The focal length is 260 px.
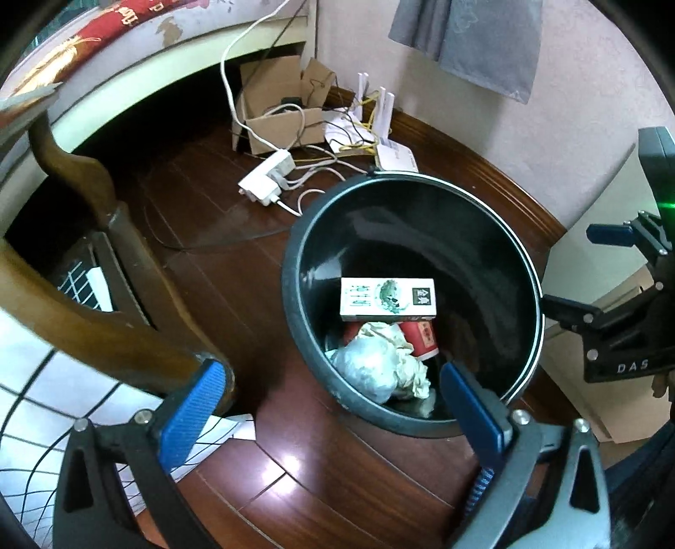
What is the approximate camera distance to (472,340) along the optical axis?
30.5 cm

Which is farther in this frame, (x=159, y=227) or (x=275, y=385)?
(x=159, y=227)

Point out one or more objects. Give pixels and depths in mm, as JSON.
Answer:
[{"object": "open cardboard box", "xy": [279, 123], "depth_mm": 535}, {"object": "white power strip", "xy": [268, 176], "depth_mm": 506}, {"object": "black round bin", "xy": [295, 304], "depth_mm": 180}]

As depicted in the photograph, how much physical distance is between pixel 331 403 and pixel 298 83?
890 millimetres

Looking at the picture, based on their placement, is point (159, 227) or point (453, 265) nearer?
point (453, 265)

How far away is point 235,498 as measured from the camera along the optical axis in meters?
0.29

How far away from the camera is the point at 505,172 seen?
20.79 inches

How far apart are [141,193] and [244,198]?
0.35 meters

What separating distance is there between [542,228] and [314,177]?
0.64 meters

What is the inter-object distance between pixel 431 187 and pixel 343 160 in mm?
416

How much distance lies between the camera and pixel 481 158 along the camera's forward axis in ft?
1.80

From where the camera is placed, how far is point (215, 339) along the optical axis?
15.95 inches

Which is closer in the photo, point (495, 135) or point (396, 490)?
point (396, 490)

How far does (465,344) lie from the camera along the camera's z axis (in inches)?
12.49

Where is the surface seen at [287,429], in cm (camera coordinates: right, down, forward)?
(-6.7, 21.7, 35.2)

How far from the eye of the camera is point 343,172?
1.886 feet

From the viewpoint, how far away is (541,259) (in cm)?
50.6

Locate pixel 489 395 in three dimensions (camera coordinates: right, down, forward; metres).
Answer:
(0.057, 0.038, 0.073)
